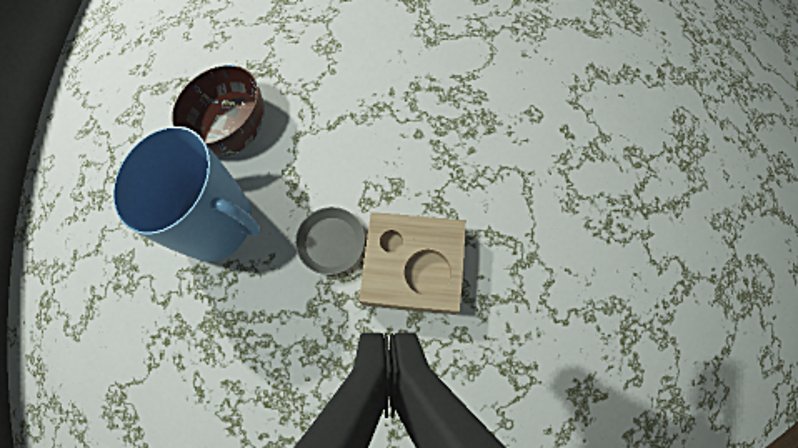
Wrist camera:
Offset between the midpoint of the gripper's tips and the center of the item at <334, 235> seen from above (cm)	12.2
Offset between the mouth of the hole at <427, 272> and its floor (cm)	1.1
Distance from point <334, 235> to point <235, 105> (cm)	20.4
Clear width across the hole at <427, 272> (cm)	4.1
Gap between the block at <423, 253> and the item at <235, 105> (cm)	15.8
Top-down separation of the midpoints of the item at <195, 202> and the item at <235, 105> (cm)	12.0
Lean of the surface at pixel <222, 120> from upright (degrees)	90
